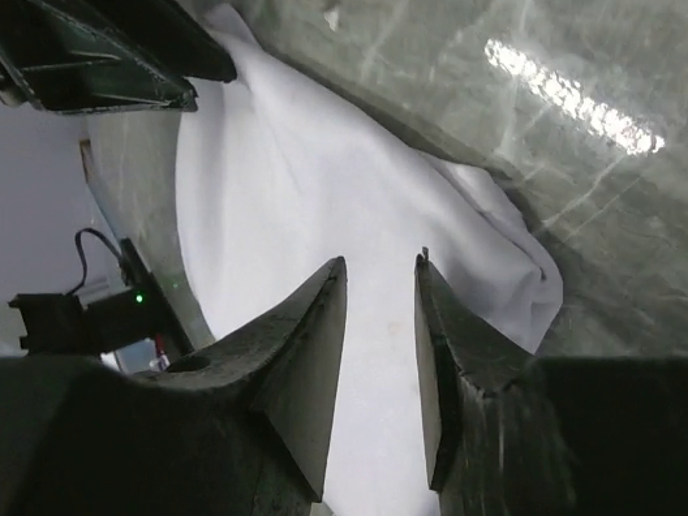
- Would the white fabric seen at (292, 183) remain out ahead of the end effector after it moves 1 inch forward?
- Yes.
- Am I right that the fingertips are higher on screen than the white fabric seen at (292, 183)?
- No.
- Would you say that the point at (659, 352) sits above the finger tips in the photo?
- No.
